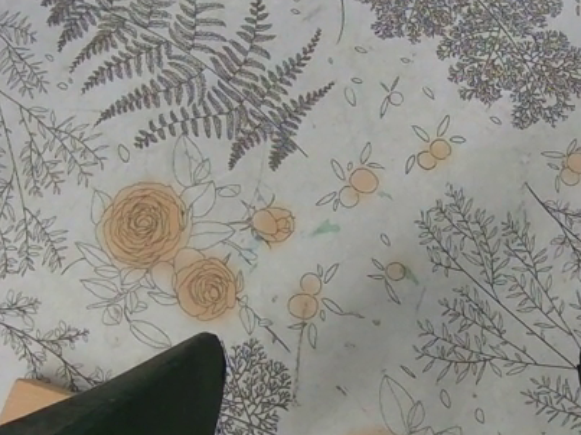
Along the camera's viewing axis, the surface at [375, 159] is 11.0 in out.
The distance separating the surface at [573, 404] and the surface at [492, 177] is roughly 4.0 in.
Along the viewing axis, the surface at [18, 353] lies beyond the surface at [537, 320] by 1.6 in.
The depth of the surface at [573, 404] is 9.2 in.
Going straight from the surface at [375, 159] to the surface at [423, 54] covers 2.2 in.
Measured from the camera, the closer of the surface at [550, 355] and the surface at [423, 54] is the surface at [550, 355].
The distance from the camera to the surface at [492, 177] is 10.5 in.
The estimated distance from the surface at [18, 353] to the surface at [537, 320] is 8.7 in.
